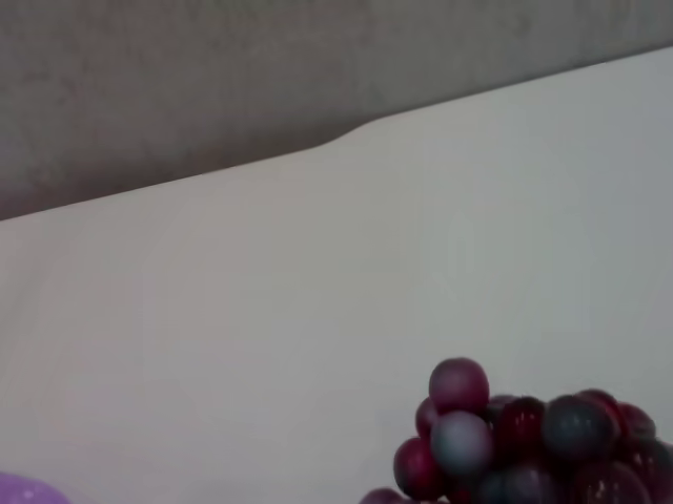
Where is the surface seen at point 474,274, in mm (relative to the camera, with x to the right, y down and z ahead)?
(70, 11, 339)

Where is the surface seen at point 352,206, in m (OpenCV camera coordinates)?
(0.006, -0.032, 0.426)

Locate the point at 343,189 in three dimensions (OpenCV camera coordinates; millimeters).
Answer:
(0, -45, 446)

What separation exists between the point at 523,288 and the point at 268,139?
11.63 inches

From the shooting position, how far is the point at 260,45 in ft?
1.62

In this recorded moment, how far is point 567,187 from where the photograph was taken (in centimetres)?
37.7

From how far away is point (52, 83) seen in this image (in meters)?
0.52

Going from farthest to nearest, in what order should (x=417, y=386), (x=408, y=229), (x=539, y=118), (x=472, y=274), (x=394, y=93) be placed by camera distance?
1. (x=394, y=93)
2. (x=539, y=118)
3. (x=408, y=229)
4. (x=472, y=274)
5. (x=417, y=386)

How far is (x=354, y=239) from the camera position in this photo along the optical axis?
394 mm

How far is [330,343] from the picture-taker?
1.070ft

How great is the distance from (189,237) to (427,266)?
18.3cm

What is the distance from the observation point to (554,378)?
0.894 ft

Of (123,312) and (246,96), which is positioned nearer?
(123,312)

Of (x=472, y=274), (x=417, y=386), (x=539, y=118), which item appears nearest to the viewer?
(x=417, y=386)

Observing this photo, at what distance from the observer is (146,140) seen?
0.55 meters

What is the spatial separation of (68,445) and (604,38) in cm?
44.7

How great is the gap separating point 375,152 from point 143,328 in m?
0.21

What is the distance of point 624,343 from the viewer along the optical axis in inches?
10.92

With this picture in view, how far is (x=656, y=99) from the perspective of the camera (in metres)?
0.42

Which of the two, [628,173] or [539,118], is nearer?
[628,173]

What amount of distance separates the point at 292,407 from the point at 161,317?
0.13 meters

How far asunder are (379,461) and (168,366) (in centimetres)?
13.9

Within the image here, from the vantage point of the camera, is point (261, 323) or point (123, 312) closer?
point (261, 323)
